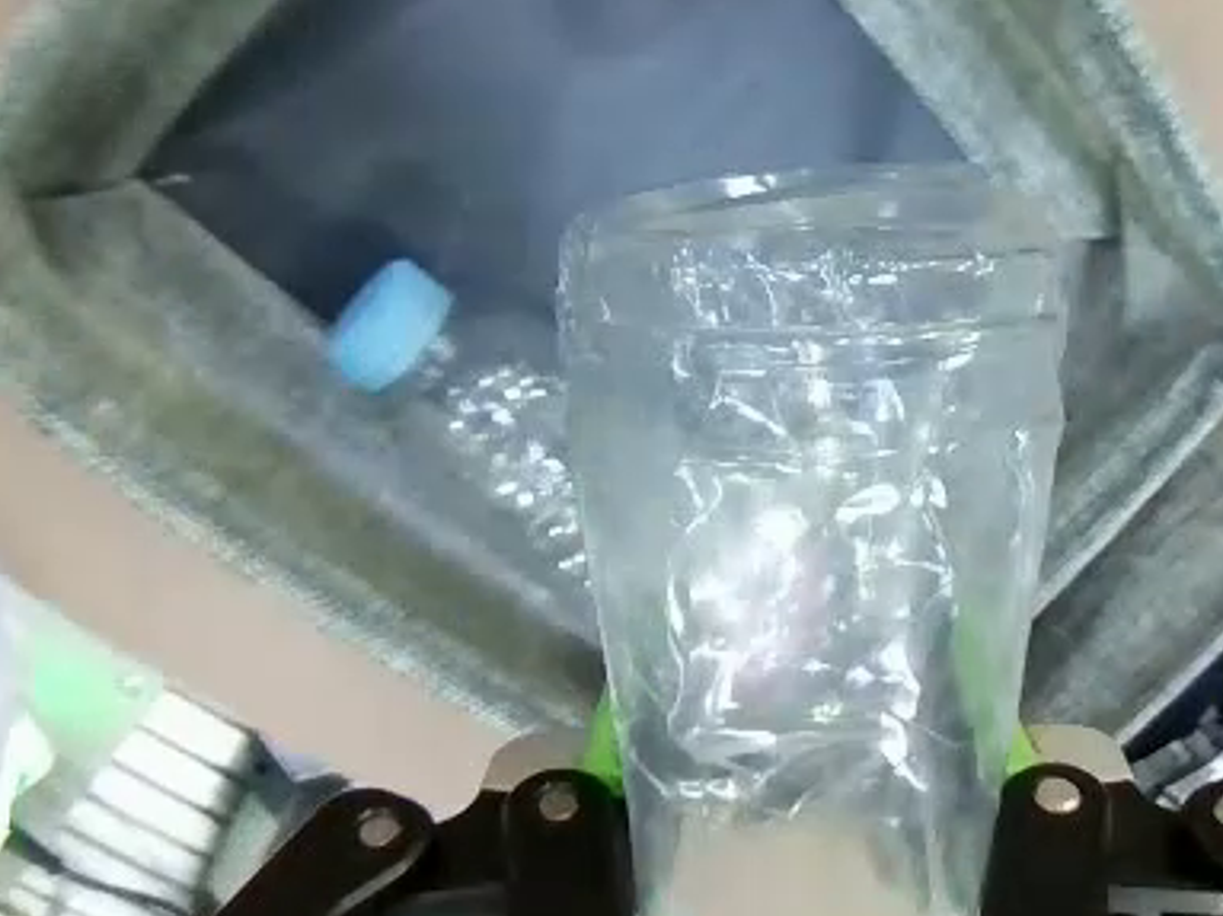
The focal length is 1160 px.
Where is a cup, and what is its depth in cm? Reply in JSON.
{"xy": [803, 601], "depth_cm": 10.6}
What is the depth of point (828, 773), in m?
0.109
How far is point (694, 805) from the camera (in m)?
0.110
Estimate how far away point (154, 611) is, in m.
0.316
